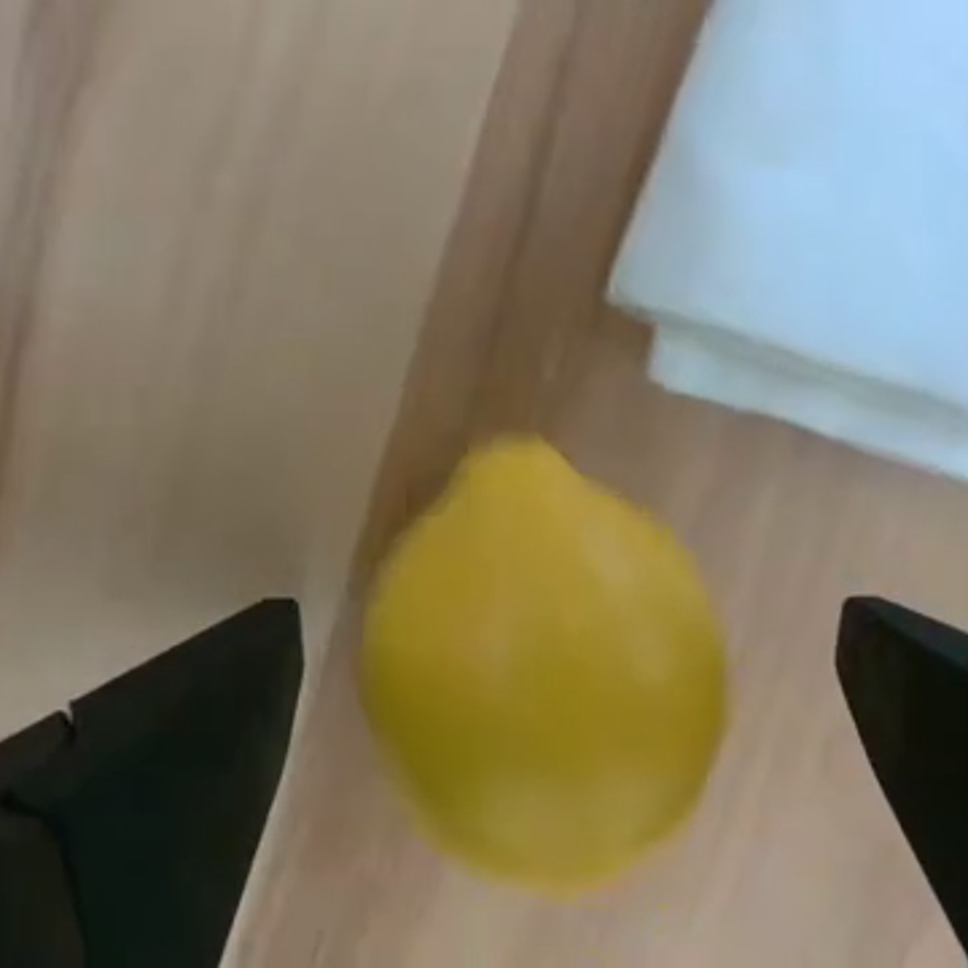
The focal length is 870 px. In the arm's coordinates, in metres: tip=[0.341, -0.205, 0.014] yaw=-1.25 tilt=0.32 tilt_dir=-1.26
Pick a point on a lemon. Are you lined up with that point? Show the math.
Lemon: at (547, 662)
Spot straight below the gripper: (579, 644)
Offset right in the image ≈ -0.009 m
Offset up in the image ≈ 0.005 m, after correcting for the viewing angle (in raw pixels, the point is below the landing spot)
Image right, in the arm's axes = (cos(yaw), sin(yaw)) = (cos(-1.25), sin(-1.25)) = (0.315, -0.949)
Image up, in the arm's axes = (-sin(yaw), cos(yaw)) = (0.949, 0.315)
Move = offset right × image right + offset up × image up = -0.009 × (0.315, -0.949) + 0.005 × (0.949, 0.315) = (0.002, 0.010) m
Target = tip + move = (0.341, -0.205) + (0.002, 0.010) = (0.343, -0.195) m
Length of the move = √(0.002² + 0.010²) = 0.010 m
Lined up (within 0.02 m)? 0.010 < 0.02, so yes
